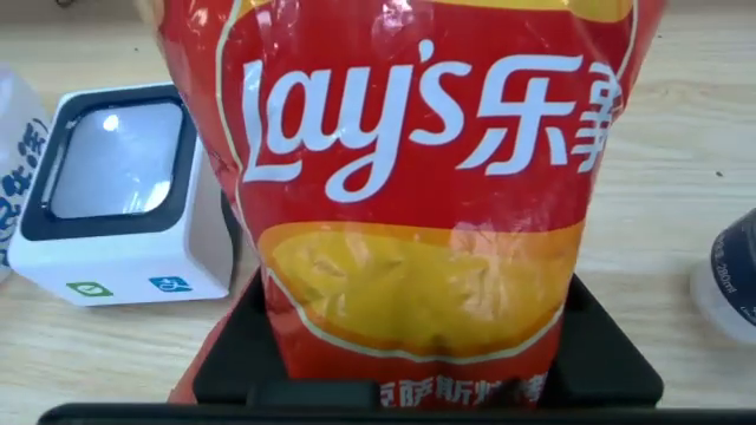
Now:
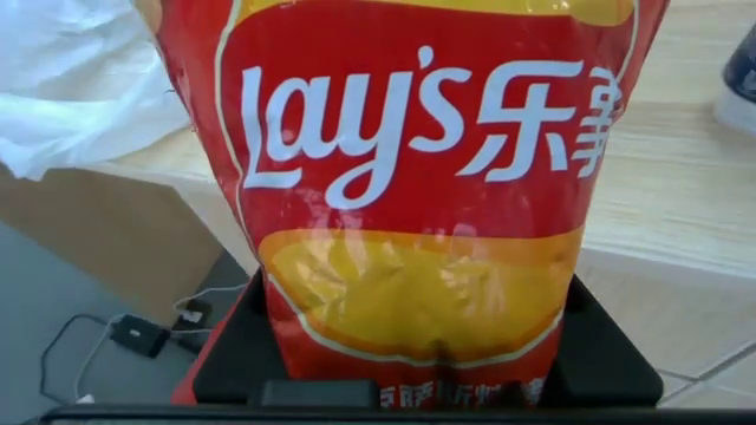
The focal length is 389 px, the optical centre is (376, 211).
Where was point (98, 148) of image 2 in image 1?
out of view
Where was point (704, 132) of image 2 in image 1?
[695, 332]
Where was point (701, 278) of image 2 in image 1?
out of view
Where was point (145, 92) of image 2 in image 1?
out of view
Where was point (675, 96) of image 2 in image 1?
[646, 259]
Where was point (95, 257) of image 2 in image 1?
out of view
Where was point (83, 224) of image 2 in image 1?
out of view
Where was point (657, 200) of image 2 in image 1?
out of view
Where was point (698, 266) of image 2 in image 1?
out of view
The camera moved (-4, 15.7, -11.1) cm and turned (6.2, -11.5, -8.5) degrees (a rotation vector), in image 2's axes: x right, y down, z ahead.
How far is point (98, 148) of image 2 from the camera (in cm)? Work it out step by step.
In image 1: out of view, so can't triangulate
Depth by eye ≈ 29.7 cm
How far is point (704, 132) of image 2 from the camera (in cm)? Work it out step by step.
In image 1: (695, 332)
Lens distortion: small
With the camera's turn undone = (695, 332) rotated by (-6.2, 11.5, 8.5) degrees = (845, 481)
Shift in y = 481 - 132 = 349 px
Pixels from centre = 481 - 211 = 270 px
Depth = (focal length * move down - pixels from centre * move ahead) / shift = (389 * 15.7 - 270 * (-11.1)) / 349 = (6107.3 - (-2997)) / 349 = 9104.3 / 349 = 26.1 cm
